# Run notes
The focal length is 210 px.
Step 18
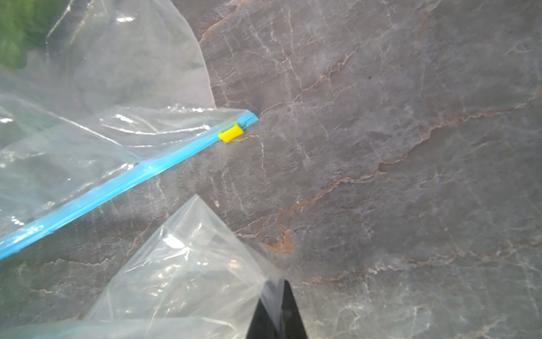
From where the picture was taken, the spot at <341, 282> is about 0.116 m away.
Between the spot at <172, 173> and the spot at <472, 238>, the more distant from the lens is the spot at <172, 173>.
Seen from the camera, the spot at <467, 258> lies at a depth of 0.102 m.
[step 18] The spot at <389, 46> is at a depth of 0.118 m.
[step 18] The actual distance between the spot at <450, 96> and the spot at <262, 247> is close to 0.126 m.
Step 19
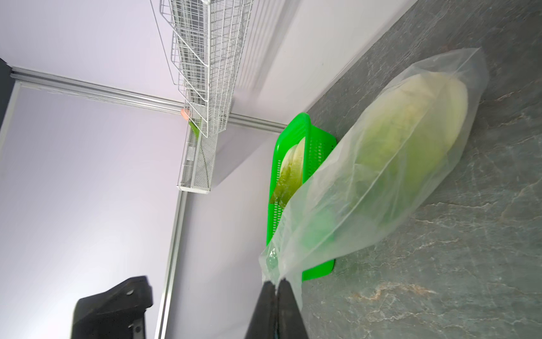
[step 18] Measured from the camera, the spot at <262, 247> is 0.129 m away.
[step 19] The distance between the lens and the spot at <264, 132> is 0.925 m.
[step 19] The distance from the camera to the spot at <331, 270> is 0.458 m.
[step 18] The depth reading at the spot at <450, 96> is 0.109 m.
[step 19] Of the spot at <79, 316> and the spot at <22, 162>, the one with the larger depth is the spot at <22, 162>.
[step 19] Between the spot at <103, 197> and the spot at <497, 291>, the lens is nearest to the spot at <497, 291>.
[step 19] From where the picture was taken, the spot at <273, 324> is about 0.075 m away.
